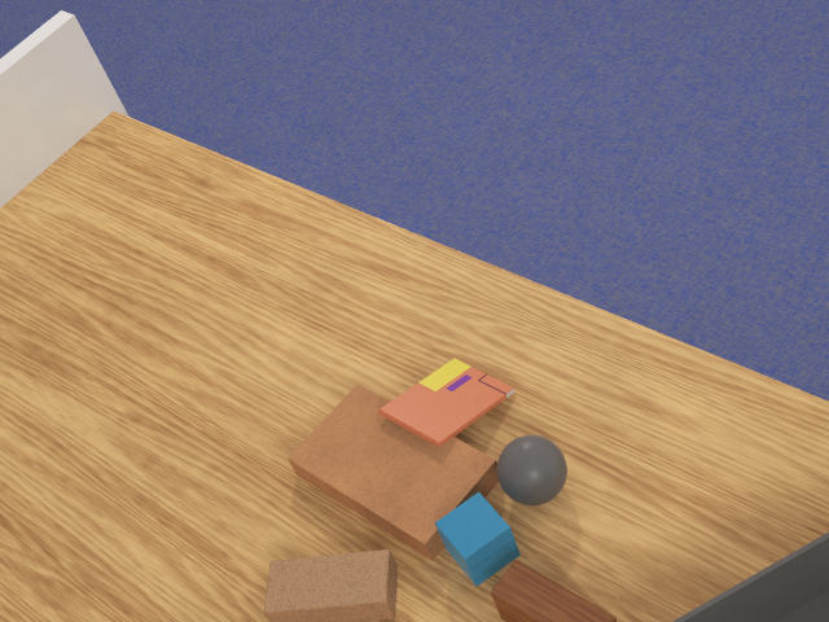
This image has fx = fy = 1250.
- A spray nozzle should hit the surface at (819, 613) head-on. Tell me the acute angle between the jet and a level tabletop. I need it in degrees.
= 90
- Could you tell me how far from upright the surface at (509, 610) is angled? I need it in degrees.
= 1
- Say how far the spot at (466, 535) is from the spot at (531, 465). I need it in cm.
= 5.7
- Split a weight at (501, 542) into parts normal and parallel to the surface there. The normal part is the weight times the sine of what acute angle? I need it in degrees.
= 1
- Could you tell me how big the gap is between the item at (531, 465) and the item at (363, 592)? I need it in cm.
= 7.7
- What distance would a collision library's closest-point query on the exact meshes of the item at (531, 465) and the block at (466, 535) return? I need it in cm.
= 1.4
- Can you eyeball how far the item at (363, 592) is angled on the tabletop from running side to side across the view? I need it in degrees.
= 2
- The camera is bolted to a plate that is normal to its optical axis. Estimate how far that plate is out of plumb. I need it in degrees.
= 46
